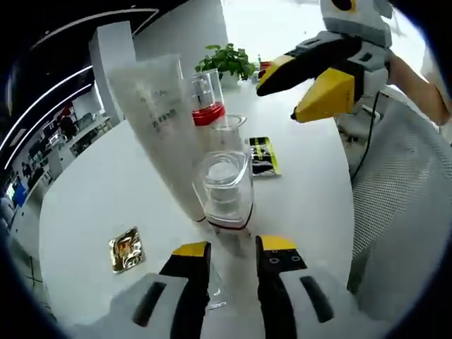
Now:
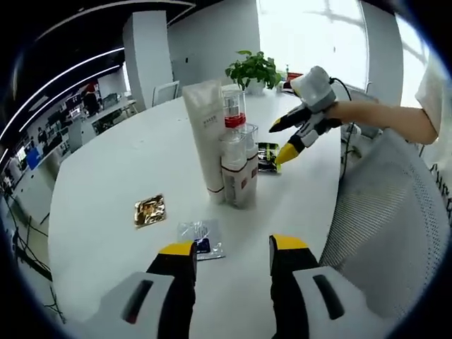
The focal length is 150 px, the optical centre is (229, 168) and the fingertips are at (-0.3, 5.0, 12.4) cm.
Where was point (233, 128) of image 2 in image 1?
[208, 126]
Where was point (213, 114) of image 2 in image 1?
[170, 107]
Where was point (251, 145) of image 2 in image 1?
[239, 146]
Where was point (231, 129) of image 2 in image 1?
[205, 127]
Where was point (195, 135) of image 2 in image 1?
[143, 143]
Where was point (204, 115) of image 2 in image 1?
[153, 109]
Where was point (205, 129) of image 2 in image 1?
[158, 132]
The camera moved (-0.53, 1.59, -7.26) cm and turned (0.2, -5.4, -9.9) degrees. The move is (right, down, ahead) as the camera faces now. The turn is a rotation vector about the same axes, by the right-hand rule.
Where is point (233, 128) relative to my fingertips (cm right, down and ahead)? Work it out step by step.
Match in image 1: (208, 126)
Lens distortion: small
With the camera's turn undone = (208, 126) rotated by (-0.2, 5.4, 9.9) degrees = (230, 125)
Shift in x = 230 - 233 = -3 px, too small to triangulate
Depth by eye: about 20.1 cm
Right of the camera = (x - centre x) * depth / focal length = (233 - 229) * 20.1 / 150 = 0.5 cm
Down from the camera = (y - centre y) * depth / focal length = (128 - 168) * 20.1 / 150 = -5.4 cm
Offset = (right, down, depth) - fingertips = (0.5, -5.4, 20.1) - (-0.3, 5.0, 12.4) = (0.8, -10.4, 7.7) cm
Would closing now pinch that exact spot? no
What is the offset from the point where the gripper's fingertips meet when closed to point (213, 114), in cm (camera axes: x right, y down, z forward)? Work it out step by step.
Match in image 1: (170, 107)
Lens distortion: too large to triangulate
Depth by eye: about 16.8 cm
Right of the camera: about -1.9 cm
Down from the camera: about -6.5 cm
Offset = (right, down, depth) - fingertips = (-1.9, -6.5, 16.8) - (-0.3, 5.0, 12.4) = (-1.6, -11.5, 4.4) cm
Would closing now pinch that exact spot? no
